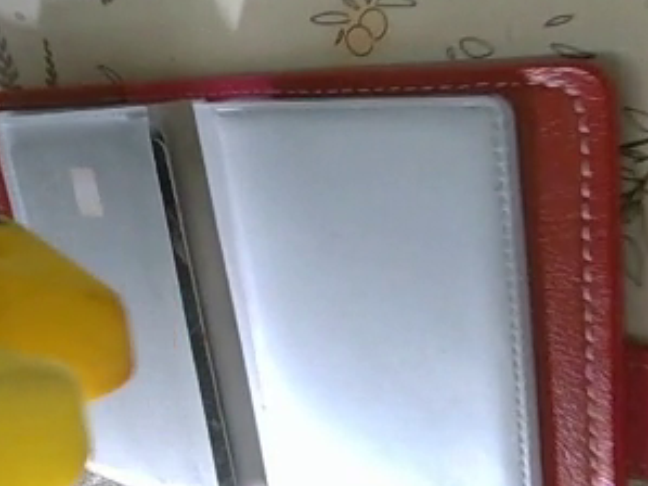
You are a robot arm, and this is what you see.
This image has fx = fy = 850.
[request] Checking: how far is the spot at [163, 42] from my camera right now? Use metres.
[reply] 0.16 m
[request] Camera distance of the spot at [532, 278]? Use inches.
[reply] 5 in
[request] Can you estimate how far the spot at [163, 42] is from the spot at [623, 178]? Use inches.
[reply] 4 in
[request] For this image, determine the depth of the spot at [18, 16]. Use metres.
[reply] 0.19 m
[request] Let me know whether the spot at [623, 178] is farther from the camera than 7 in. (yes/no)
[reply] No
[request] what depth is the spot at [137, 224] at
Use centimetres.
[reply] 17 cm
